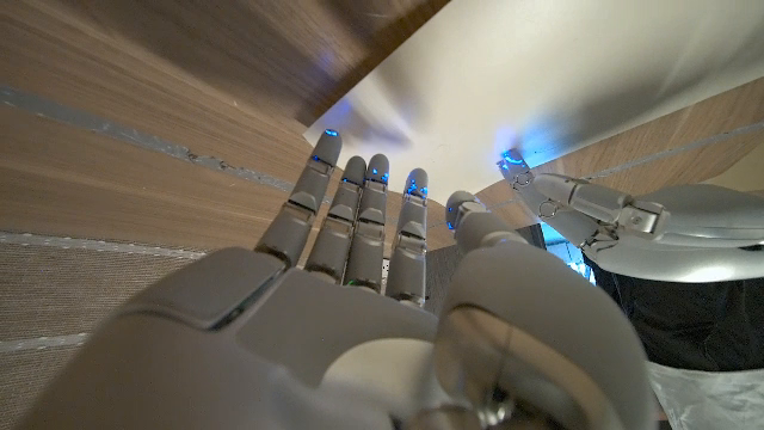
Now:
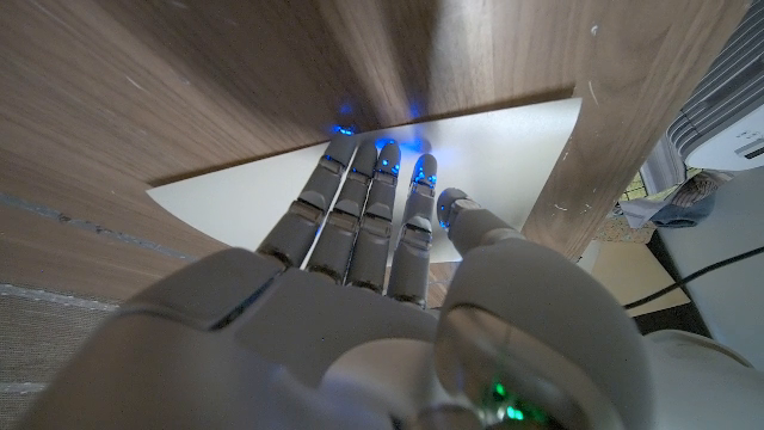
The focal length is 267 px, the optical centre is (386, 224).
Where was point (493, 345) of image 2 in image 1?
on the gripper
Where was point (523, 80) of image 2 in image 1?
out of view
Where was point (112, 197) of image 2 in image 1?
[234, 113]
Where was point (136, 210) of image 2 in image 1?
[257, 129]
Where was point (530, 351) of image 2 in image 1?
on the gripper
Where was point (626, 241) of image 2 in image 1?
out of view
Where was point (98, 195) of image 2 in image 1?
[220, 112]
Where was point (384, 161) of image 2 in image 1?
moved
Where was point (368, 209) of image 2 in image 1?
moved
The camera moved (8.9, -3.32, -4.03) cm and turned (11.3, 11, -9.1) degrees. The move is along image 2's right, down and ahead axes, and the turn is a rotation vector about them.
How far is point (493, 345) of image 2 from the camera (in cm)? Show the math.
Same point in image 1: it moves with the camera, so can't triangulate
Depth by eye ≈ 5.0 cm
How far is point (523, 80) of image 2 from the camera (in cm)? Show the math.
Same point in image 1: out of view, so can't triangulate
Depth by eye ≈ 14.4 cm
